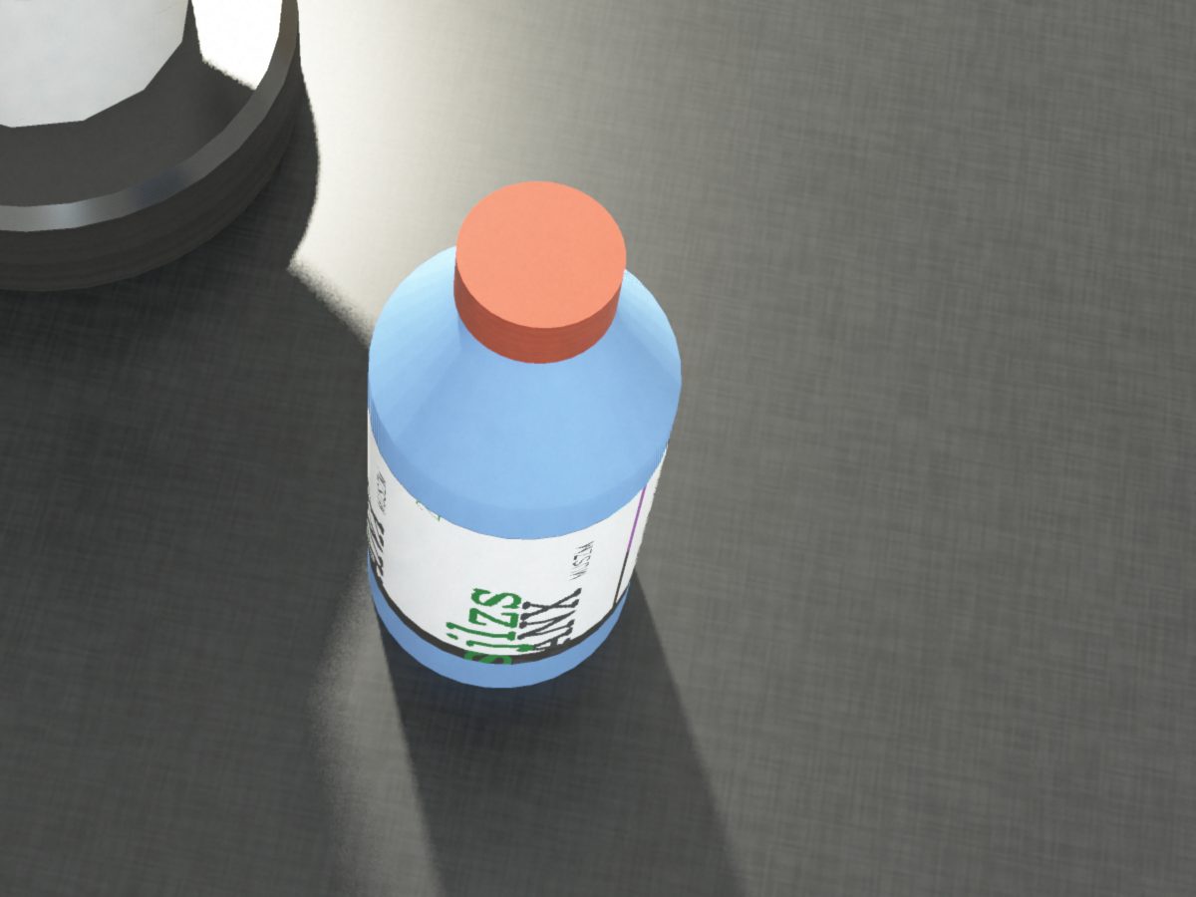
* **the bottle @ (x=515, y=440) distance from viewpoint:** 0.41m
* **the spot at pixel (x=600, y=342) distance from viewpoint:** 0.41m
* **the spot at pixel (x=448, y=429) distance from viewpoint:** 0.41m
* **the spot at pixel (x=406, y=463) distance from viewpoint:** 0.42m
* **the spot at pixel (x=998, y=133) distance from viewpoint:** 0.58m
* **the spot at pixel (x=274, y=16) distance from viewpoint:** 0.54m
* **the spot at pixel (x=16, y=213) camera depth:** 0.51m
